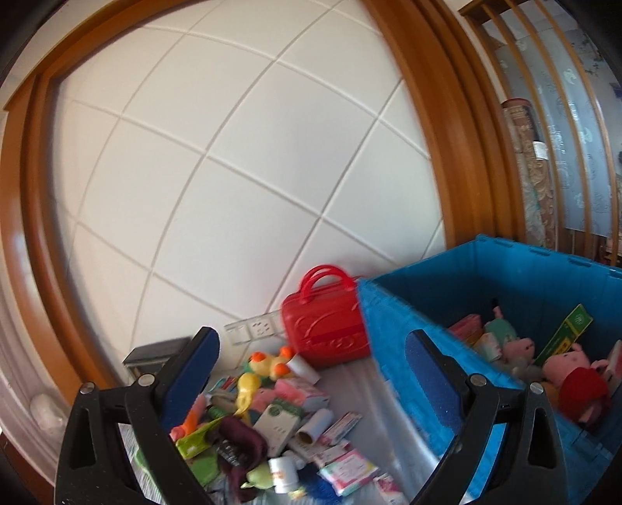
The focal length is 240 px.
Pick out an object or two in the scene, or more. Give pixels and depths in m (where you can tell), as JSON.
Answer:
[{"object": "white bottle", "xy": [281, 472]}, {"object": "blue plastic crate", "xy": [392, 310], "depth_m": 0.360}, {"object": "red toy suitcase", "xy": [324, 323], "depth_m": 0.633}, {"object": "dark box", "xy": [155, 356], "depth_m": 0.625}, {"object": "yellow duck toy", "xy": [268, 361], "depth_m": 0.663}]

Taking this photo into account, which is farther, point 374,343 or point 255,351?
point 255,351

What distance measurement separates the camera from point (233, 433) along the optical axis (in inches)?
15.52

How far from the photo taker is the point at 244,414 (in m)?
0.442

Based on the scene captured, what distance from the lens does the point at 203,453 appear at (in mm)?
400

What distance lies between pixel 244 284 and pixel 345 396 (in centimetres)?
45.1

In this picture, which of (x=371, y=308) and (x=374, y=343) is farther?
(x=374, y=343)

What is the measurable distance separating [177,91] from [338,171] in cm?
63.3

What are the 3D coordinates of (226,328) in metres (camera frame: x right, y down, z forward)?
(-0.279, 0.221, 0.752)

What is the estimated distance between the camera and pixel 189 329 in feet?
2.411

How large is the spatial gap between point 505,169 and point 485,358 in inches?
29.93

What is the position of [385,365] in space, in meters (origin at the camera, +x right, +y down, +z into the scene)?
(0.155, 0.210, 0.442)

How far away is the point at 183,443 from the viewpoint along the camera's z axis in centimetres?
34.1

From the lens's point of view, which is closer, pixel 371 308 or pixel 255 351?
pixel 371 308

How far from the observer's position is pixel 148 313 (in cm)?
69.5

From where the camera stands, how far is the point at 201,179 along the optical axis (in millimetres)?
649

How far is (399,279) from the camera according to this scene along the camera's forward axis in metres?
0.517

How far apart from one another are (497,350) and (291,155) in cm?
77.2
